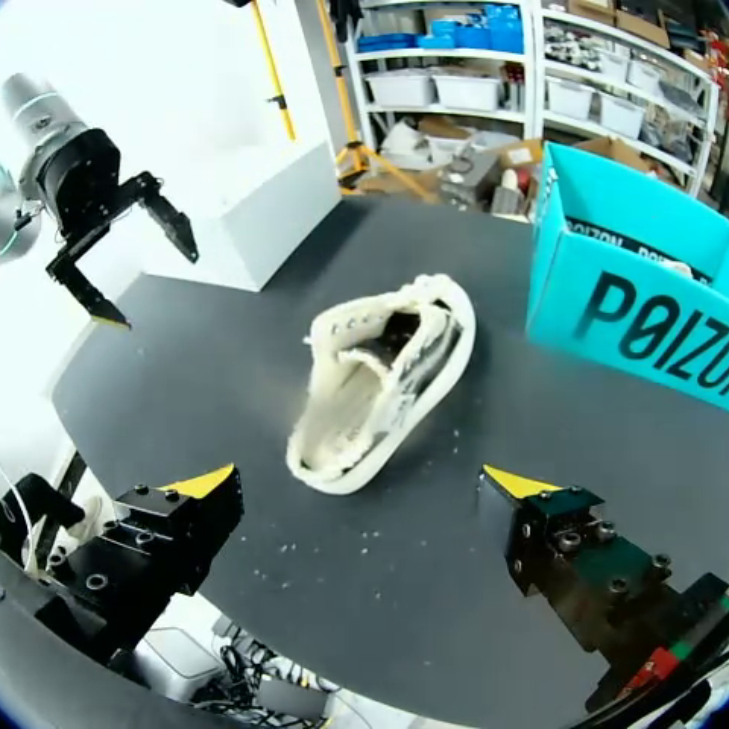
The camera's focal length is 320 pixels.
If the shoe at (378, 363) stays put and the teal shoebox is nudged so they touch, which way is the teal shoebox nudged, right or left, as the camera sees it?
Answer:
Left
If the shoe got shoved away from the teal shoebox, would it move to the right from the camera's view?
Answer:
No
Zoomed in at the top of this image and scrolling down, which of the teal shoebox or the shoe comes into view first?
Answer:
The teal shoebox
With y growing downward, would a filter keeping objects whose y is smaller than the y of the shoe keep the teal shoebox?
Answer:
Yes
